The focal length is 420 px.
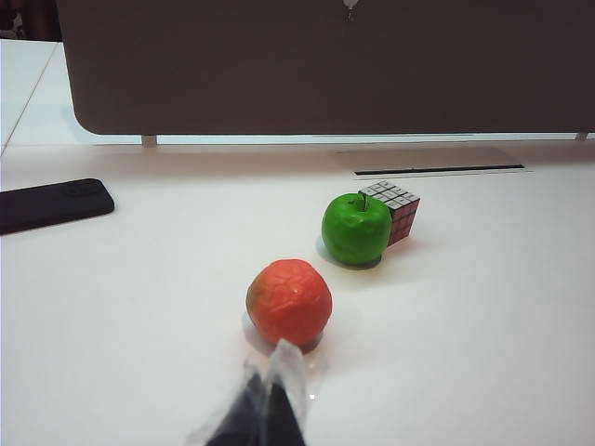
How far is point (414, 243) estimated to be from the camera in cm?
54.5

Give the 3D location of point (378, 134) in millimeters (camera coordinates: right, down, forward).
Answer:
(143, -176, 823)

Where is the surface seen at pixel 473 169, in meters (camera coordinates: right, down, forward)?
(0.314, -0.102, 0.792)

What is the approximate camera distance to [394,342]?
39.7 cm

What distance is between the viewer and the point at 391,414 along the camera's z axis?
331 mm

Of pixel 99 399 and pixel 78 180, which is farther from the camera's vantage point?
pixel 78 180

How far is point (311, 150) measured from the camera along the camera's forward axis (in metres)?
0.770

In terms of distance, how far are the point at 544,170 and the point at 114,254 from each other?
0.784m

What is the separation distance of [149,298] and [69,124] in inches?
18.39

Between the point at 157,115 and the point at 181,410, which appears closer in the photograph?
the point at 181,410

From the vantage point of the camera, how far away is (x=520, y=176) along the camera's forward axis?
0.792 m

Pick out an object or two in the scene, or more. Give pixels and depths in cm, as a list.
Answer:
- green apple [355, 229]: 45.0 cm
- bench [483, 317]: 44.3 cm
- flat black rectangular phone-like slab [51, 205]: 49.3 cm
- orange-red fruit [289, 301]: 33.6 cm

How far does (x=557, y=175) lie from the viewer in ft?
2.680

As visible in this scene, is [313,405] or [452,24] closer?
[313,405]

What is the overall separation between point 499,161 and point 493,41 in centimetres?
22.4

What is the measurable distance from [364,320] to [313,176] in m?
0.318

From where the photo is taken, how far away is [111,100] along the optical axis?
62.6cm

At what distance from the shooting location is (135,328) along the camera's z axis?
1.222 ft
